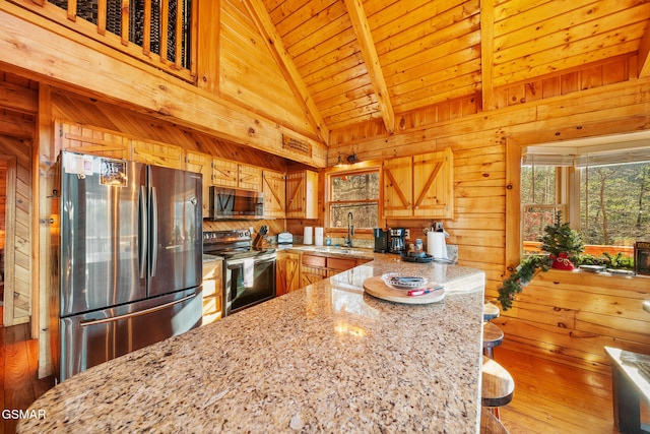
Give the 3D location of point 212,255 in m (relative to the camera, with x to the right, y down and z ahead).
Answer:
(-1.31, 0.45, 2.80)

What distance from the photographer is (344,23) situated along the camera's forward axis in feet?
8.59

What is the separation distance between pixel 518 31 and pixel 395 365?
3.15 metres

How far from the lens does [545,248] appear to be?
8.36 feet

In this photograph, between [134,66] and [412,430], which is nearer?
[412,430]

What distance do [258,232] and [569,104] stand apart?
4.05m

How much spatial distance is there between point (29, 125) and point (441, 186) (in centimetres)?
472

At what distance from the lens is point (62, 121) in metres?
2.01

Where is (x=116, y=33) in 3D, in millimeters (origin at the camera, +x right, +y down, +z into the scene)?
(-1524, -1342, 1760)

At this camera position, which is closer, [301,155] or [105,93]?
[105,93]

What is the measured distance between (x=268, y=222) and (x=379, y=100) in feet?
8.34

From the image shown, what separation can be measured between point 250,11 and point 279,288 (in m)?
3.46

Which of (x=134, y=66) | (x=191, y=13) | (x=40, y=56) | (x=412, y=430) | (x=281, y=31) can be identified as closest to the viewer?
(x=412, y=430)

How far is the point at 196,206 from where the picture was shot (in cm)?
234

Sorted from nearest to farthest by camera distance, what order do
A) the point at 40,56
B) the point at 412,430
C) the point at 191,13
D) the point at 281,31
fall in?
the point at 412,430 < the point at 40,56 < the point at 191,13 < the point at 281,31

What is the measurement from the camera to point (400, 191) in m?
3.08

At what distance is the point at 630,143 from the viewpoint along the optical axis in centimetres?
241

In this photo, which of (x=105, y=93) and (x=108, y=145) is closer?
(x=105, y=93)

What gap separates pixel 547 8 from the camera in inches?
81.8

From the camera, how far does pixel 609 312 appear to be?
2.24 m

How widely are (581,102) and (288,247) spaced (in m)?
3.70

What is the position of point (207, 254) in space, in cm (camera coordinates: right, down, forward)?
(-139, 45, 286)

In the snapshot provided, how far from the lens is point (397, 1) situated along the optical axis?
2.33 meters
